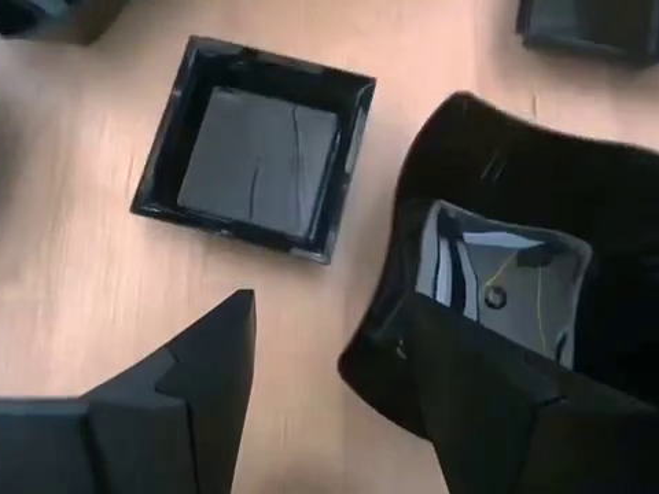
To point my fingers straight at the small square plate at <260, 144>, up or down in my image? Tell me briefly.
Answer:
Camera frame says up.
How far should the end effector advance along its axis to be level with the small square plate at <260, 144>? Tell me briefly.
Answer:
Something like 5.7 centimetres.
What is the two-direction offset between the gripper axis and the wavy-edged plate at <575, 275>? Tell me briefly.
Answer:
Just 7.8 centimetres to the right and 0.0 centimetres up.
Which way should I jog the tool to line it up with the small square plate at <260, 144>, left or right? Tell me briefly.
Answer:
Looks like left.
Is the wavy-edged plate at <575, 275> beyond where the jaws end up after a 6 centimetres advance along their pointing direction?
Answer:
no
